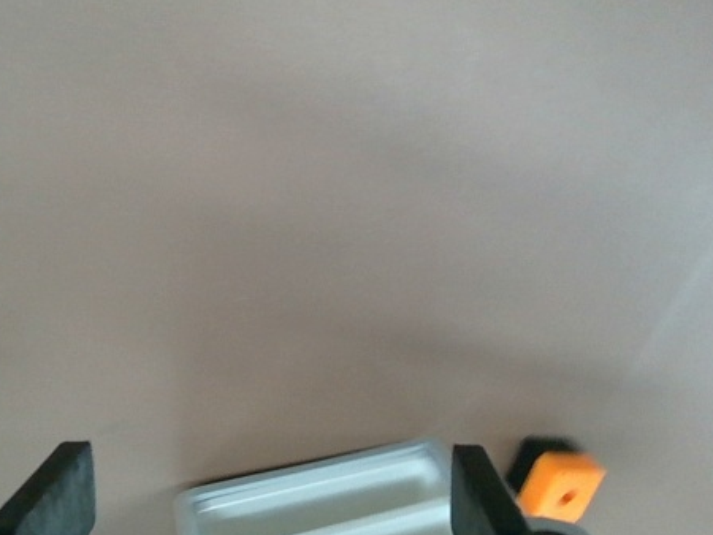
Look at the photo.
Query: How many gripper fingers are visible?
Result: Two.
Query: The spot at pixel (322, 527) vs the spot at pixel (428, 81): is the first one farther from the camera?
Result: yes
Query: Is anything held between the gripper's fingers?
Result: No, the gripper is open with nothing held between its fingers.
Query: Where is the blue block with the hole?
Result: There's no blue one; the block with a hole is orange.
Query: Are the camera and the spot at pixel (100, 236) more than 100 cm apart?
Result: no
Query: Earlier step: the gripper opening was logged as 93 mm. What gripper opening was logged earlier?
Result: 93 mm.
